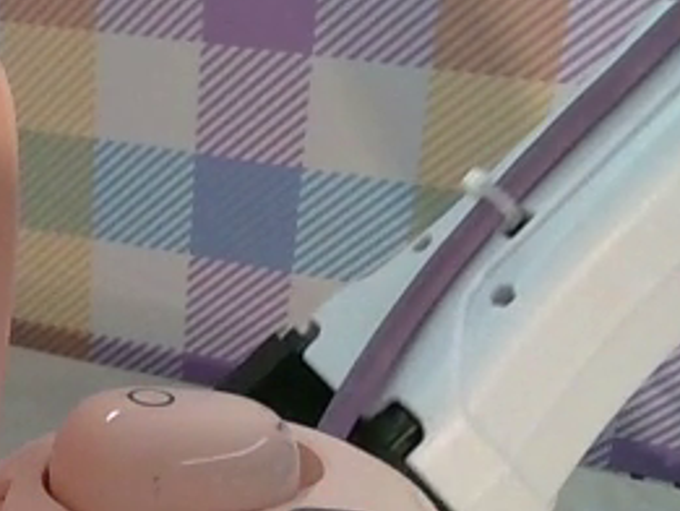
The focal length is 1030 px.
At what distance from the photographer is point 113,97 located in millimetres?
814

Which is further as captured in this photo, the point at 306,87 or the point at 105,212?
the point at 105,212

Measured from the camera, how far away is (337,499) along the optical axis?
8.6cm

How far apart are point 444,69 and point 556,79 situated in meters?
0.08

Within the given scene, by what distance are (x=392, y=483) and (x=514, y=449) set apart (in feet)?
0.50

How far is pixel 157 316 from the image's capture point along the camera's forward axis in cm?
87.1

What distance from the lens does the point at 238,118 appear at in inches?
31.53

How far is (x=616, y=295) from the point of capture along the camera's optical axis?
0.24 m

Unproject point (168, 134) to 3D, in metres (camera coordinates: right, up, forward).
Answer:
(-0.139, 0.098, 0.816)

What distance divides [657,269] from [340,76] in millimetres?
554

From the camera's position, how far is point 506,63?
29.52 inches

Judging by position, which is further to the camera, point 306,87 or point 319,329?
point 306,87

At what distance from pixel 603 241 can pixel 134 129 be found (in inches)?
24.96

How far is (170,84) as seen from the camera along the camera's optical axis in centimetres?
80.1

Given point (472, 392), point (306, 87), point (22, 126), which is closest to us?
point (472, 392)

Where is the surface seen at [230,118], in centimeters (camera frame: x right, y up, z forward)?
(-8.7, 10.7, 80.2)

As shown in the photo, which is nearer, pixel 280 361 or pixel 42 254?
pixel 280 361

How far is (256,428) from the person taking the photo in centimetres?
8.4

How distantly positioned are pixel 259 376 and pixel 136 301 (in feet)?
2.07

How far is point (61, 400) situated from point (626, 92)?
1.895 ft

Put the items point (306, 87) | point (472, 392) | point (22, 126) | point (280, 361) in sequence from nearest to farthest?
point (472, 392), point (280, 361), point (306, 87), point (22, 126)

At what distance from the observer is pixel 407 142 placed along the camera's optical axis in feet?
2.56

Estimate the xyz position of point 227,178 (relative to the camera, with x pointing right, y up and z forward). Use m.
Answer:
(-0.091, 0.062, 0.818)
